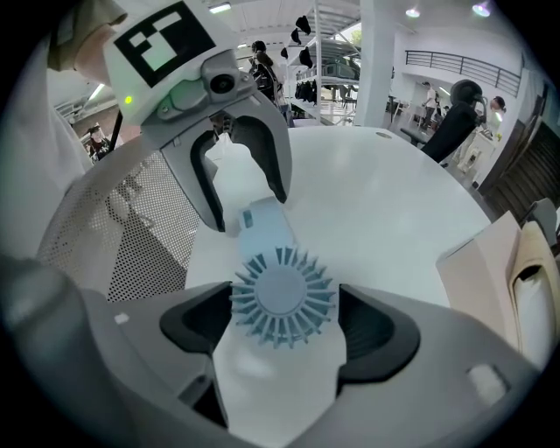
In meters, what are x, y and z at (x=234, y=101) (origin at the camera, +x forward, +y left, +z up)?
(0.083, 0.041, 0.098)

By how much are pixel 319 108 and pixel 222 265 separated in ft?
5.386

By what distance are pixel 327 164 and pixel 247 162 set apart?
162 millimetres

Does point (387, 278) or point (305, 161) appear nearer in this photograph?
point (387, 278)

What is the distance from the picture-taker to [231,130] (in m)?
0.123

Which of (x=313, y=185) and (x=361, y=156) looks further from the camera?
(x=361, y=156)

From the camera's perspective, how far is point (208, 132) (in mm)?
92

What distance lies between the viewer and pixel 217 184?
0.218 meters

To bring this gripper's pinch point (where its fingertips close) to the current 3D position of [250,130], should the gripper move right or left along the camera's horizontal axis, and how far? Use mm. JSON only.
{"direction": "left", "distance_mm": 26}

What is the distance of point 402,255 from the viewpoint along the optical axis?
0.113m

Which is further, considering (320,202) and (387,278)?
(320,202)

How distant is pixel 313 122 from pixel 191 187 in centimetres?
338.9

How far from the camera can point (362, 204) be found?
0.167 metres

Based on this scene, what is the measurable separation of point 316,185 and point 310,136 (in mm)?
216

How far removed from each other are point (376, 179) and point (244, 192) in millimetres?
226

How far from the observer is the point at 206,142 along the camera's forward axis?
102 millimetres

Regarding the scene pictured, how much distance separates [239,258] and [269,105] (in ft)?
0.492

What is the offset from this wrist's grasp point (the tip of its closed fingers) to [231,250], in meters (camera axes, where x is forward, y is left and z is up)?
(0.030, 0.050, 0.018)

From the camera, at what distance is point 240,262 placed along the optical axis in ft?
0.415

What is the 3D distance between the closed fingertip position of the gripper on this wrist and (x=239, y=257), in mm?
47

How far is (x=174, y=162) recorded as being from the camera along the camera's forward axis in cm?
8.5

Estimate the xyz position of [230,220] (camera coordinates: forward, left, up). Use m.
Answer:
(0.163, 0.068, -0.003)

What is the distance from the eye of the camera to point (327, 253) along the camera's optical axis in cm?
12.8

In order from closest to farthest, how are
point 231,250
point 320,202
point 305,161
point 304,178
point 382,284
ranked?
1. point 382,284
2. point 231,250
3. point 320,202
4. point 304,178
5. point 305,161

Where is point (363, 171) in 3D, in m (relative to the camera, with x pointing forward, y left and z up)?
(0.216, -0.150, 0.090)

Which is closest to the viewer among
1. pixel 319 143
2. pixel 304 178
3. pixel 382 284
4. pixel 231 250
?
pixel 382 284

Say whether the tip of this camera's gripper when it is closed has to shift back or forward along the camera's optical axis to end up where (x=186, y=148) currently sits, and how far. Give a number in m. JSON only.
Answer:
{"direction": "back", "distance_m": 0.021}
